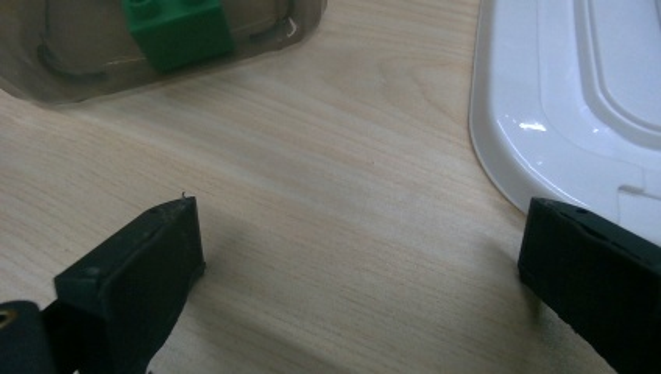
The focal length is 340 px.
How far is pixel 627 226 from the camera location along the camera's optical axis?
0.090m

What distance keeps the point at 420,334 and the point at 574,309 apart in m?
0.036

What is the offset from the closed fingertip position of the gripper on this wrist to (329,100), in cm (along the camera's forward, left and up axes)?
(1.3, 0.9, 3.8)

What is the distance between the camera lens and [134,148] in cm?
11.6

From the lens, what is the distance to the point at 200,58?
0.125m

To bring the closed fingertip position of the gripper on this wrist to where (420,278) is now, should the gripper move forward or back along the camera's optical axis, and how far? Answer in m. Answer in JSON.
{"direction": "back", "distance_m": 0.017}

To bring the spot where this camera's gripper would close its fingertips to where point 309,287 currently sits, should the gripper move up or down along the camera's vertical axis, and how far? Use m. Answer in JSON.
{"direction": "down", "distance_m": 0.021}

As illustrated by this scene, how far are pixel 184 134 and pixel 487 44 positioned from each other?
114 millimetres

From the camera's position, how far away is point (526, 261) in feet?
0.281

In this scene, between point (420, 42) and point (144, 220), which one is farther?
point (420, 42)

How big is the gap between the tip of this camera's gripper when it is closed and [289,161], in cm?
2.7

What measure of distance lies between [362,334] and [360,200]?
0.127 feet

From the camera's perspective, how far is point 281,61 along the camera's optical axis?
0.135 metres

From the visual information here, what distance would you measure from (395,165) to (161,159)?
0.078 m

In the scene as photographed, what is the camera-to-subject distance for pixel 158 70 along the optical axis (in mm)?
123

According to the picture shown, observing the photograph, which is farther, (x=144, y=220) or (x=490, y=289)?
(x=490, y=289)

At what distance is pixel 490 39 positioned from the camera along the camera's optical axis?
0.401 feet

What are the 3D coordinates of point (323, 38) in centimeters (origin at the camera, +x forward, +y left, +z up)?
(14.1, 0.3, 6.2)

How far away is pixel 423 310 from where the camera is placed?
91mm

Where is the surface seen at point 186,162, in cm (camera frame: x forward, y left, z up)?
(11.3, 4.8, 0.8)

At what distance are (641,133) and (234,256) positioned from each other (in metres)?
0.132

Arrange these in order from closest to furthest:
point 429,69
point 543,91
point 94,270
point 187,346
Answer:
point 94,270 → point 187,346 → point 543,91 → point 429,69

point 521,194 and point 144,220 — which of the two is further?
point 521,194

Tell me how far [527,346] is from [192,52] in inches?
5.49

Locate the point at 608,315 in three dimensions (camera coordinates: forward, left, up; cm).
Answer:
(6.2, -5.1, -2.4)

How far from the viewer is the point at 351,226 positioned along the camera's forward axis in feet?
0.336

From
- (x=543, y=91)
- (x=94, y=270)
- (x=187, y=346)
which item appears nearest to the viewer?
(x=94, y=270)
